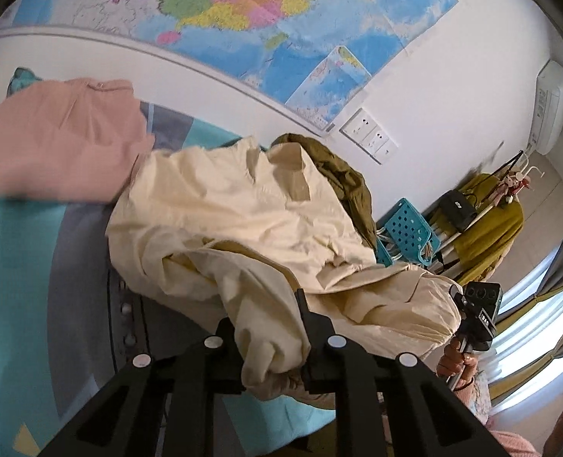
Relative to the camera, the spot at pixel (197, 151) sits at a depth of 10 inches.
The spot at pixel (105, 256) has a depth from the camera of 7 inches.
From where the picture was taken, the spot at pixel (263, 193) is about 13 inches away.
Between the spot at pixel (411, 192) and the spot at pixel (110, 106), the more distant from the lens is the spot at pixel (411, 192).
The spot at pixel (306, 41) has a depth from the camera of 13 inches.
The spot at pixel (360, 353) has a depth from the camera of 3 inches.
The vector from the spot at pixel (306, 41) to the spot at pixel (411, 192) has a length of 32 inches.
